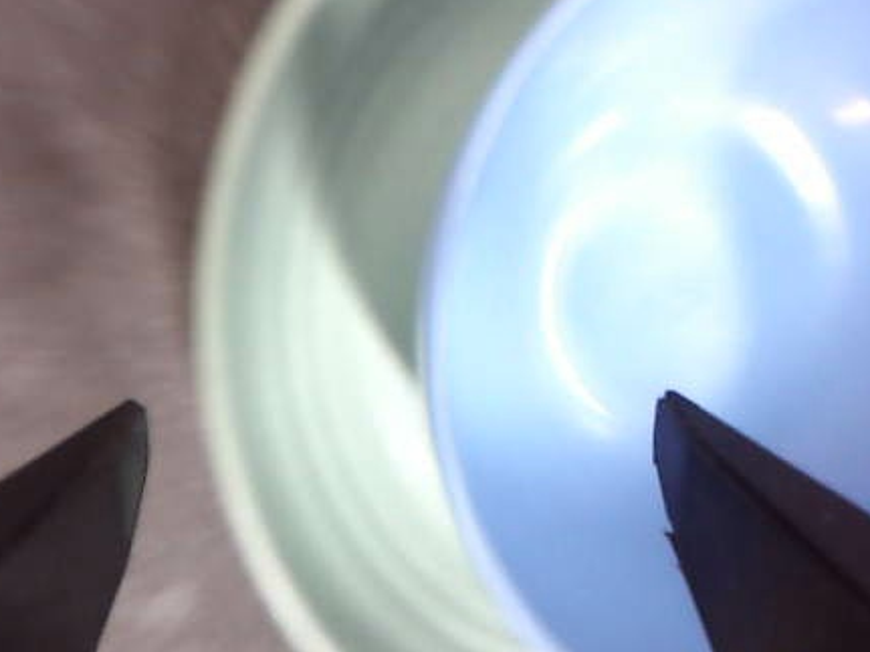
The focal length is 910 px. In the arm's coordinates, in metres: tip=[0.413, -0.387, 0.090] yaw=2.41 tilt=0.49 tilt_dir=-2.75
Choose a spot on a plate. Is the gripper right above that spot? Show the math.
Plate: at (386, 39)
Spot straight below the gripper: (350, 381)
Error right in the picture ≈ 0.006 m
Error up in the picture ≈ 0.063 m
Picture right, in the arm's axes = (cos(yaw), sin(yaw)) = (cos(2.41), sin(2.41)) = (-0.744, 0.668)
Picture up, in the arm's axes = (-sin(yaw), cos(yaw)) = (-0.668, -0.744)
Move = error right × picture right + error up × picture up = 0.006 × (-0.744, 0.668) + 0.063 × (-0.668, -0.744) = (-0.047, -0.043) m
Target = tip + move = (0.413, -0.387) + (-0.047, -0.043) = (0.366, -0.430) m
Distance to move = √((-0.047)² + (-0.043)²) = 0.064 m
Lined up (within 0.02 m)? 0.064 ≥ 0.02, so no
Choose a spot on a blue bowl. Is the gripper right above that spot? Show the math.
Blue bowl: at (741, 190)
Spot straight below the gripper: (350, 381)
Error right in the picture ≈ 0.084 m
Error up in the picture ≈ 0.037 m
Picture right, in the arm's axes = (cos(yaw), sin(yaw)) = (cos(2.41), sin(2.41)) = (-0.744, 0.668)
Picture up, in the arm's axes = (-sin(yaw), cos(yaw)) = (-0.668, -0.744)
Move = error right × picture right + error up × picture up = 0.084 × (-0.744, 0.668) + 0.037 × (-0.668, -0.744) = (-0.087, 0.029) m
Target = tip + move = (0.413, -0.387) + (-0.087, 0.029) = (0.326, -0.358) m
Distance to move = √((-0.087)² + 0.029²) = 0.092 m
Lined up (within 0.02 m)? 0.092 ≥ 0.02, so no
